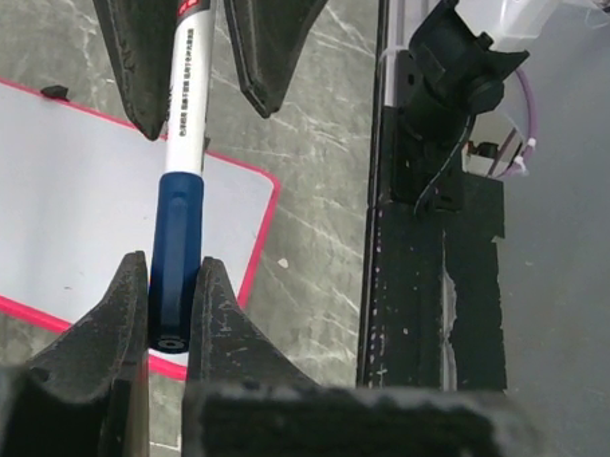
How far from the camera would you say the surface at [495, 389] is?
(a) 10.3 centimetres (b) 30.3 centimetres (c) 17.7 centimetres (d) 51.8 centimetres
d
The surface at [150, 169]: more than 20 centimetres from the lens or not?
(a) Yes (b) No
a
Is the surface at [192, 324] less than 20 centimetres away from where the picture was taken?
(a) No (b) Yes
b
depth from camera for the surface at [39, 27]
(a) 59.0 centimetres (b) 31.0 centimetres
a
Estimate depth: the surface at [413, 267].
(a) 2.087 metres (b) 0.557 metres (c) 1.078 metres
b
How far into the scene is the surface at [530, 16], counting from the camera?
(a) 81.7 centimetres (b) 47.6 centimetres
b
